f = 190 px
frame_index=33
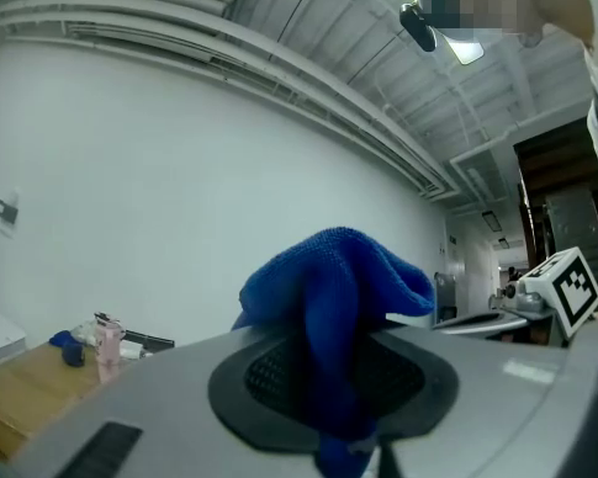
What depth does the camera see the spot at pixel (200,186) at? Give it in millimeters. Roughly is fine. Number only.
1104

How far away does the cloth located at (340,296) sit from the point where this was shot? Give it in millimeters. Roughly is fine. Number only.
80

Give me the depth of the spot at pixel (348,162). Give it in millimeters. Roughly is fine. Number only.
1708

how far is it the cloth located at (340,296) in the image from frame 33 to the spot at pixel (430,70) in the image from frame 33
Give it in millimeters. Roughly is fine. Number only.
2010

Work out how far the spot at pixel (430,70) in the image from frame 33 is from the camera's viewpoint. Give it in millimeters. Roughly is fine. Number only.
971

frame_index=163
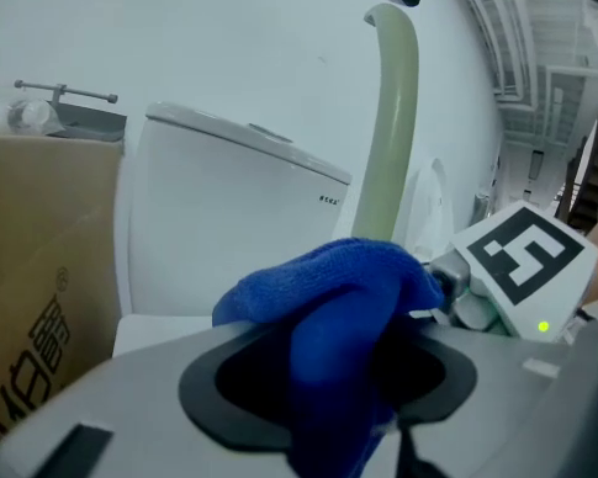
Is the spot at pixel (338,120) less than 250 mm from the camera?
No

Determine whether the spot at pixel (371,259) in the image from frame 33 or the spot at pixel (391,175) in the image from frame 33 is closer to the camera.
spot at pixel (371,259) in the image from frame 33

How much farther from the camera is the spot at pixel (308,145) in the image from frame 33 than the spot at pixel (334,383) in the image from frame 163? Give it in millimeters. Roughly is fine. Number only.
1442

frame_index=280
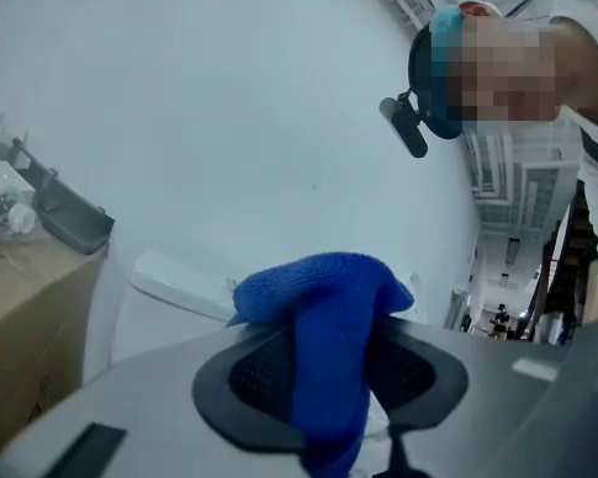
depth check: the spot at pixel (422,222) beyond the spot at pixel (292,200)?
Yes

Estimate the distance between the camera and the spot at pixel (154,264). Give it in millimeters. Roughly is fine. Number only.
266

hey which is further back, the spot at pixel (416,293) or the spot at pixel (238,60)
spot at pixel (416,293)

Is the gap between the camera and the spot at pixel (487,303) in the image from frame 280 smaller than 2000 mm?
No

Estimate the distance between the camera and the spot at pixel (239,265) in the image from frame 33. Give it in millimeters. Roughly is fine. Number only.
1155

